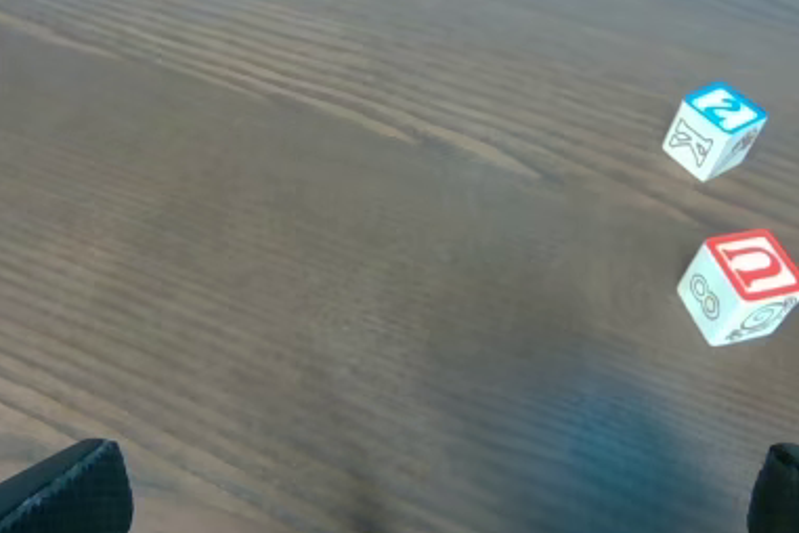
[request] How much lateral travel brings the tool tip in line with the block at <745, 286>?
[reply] 11.3 centimeters to the right
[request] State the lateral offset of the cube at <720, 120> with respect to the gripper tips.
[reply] 12.9 centimeters to the right
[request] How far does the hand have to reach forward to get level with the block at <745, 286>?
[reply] 14.2 centimeters
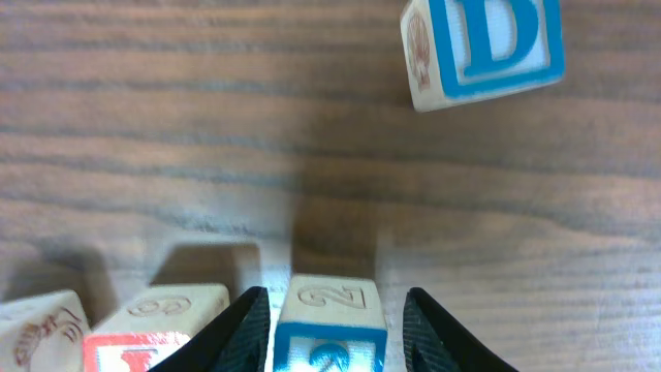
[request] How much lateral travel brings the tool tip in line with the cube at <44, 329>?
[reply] 8.7 centimeters to the left
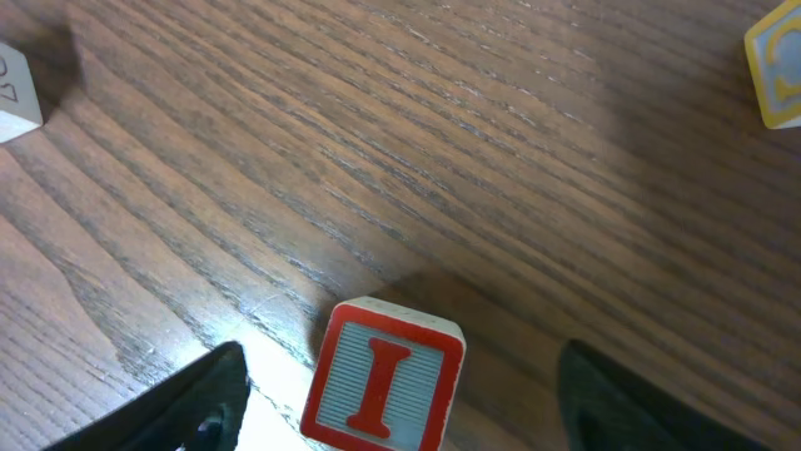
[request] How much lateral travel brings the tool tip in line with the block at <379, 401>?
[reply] 0.3 centimeters to the left
